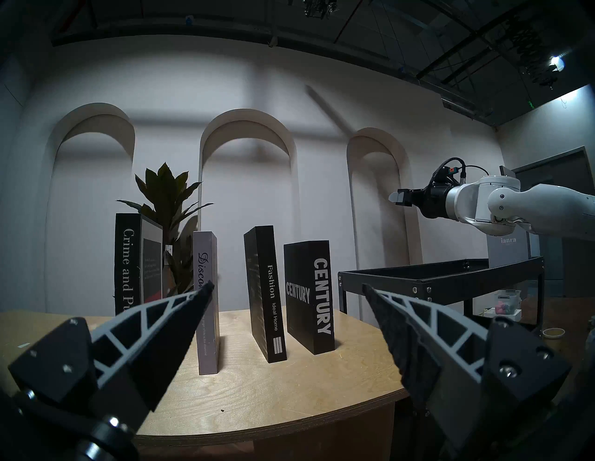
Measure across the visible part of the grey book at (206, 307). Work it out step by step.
Real size ≈ 23.8 cm
Endpoints: (204, 231), (208, 374)
Size in pixels = √((208 - 204)² + (374 - 231)²) = 143 px
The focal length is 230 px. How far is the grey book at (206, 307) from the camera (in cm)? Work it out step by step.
Depth = focal length × real size / size in pixels = 230 × 23.8 / 143 = 38.3 cm
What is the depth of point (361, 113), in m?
2.21
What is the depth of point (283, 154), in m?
2.10
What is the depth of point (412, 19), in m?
3.15
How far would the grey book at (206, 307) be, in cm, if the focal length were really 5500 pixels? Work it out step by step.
Depth = focal length × real size / size in pixels = 5500 × 23.8 / 143 = 915.4 cm
